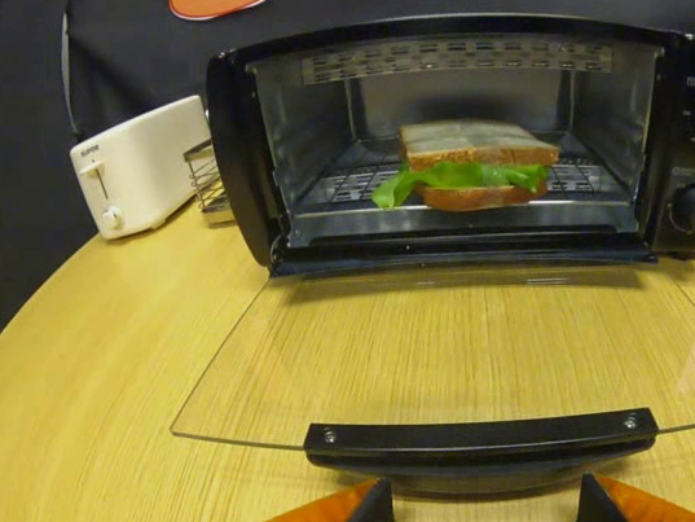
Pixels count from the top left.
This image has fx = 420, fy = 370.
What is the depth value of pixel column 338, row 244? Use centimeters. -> Approximately 28.4 cm.
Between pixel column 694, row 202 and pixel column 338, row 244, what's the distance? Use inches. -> Approximately 9.2 in.
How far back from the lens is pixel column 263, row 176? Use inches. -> Approximately 10.7 in.
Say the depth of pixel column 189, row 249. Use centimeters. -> Approximately 42.7 cm.
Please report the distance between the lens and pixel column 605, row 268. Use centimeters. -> Approximately 24.5 cm.
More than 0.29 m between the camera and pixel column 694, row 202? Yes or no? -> No.
